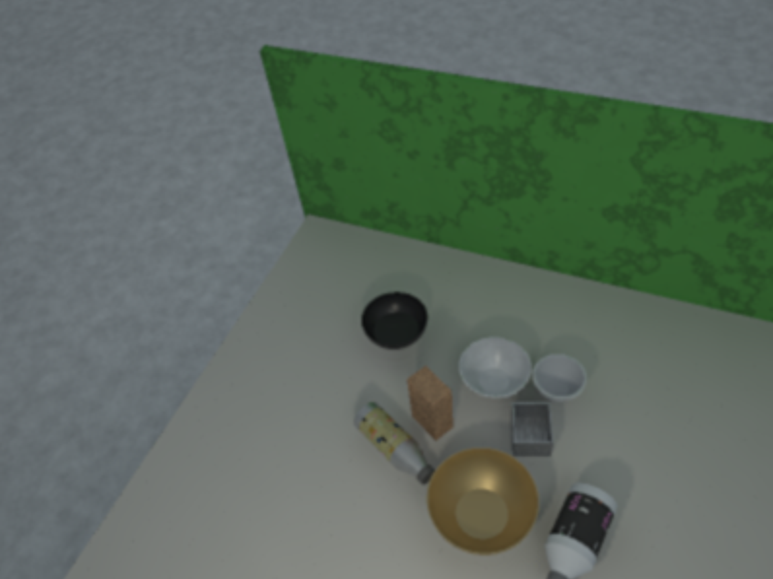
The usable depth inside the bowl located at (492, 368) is 0.045 meters.
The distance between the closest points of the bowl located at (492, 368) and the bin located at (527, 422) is 0.013 meters.
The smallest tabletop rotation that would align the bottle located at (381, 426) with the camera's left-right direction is 49 deg.
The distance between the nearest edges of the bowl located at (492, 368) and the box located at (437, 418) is 0.052 meters.
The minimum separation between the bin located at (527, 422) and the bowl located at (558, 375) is 0.011 meters.
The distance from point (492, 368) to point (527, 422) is 0.120 meters.
